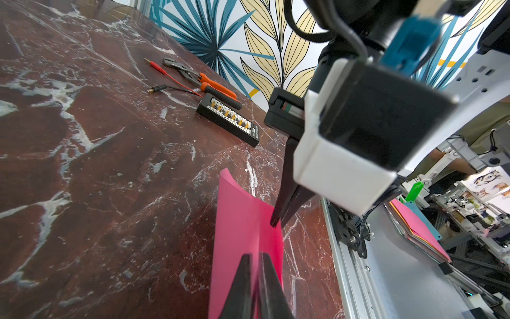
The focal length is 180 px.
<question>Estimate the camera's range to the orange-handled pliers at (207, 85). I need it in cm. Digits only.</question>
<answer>43.5</answer>
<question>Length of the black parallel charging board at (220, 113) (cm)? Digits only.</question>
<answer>14.2</answer>
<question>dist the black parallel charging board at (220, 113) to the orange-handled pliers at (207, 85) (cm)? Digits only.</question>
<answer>10.8</answer>
